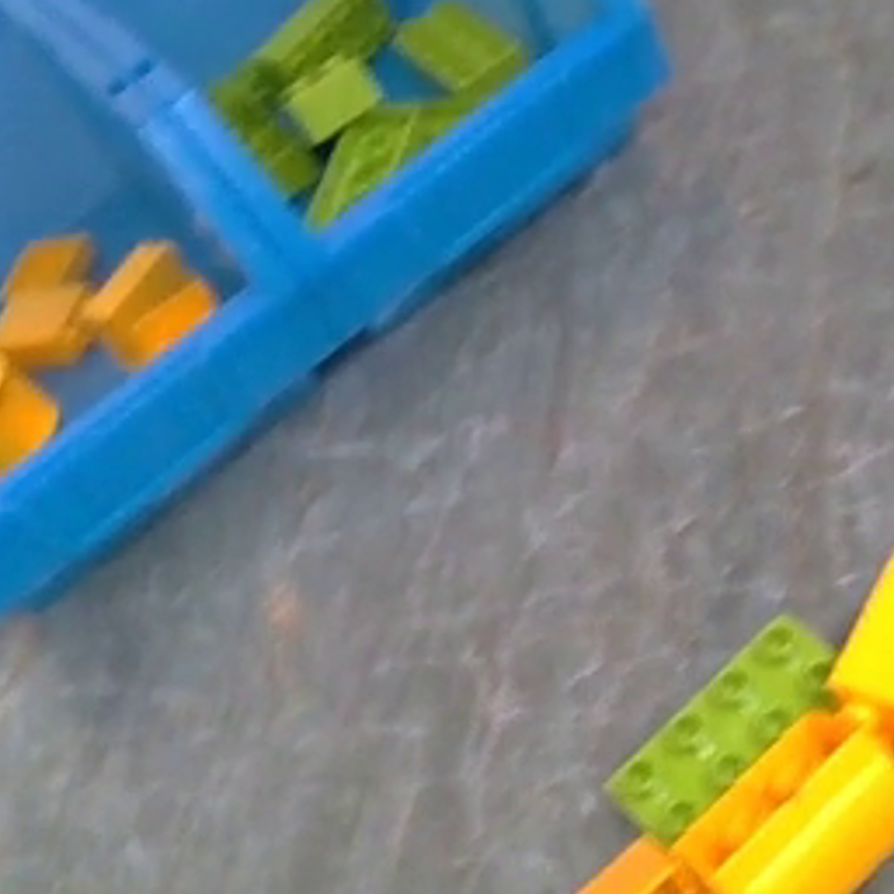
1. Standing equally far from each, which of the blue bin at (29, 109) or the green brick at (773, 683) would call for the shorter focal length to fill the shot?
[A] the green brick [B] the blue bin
B
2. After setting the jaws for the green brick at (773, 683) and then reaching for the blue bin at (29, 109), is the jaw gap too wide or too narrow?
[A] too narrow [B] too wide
A
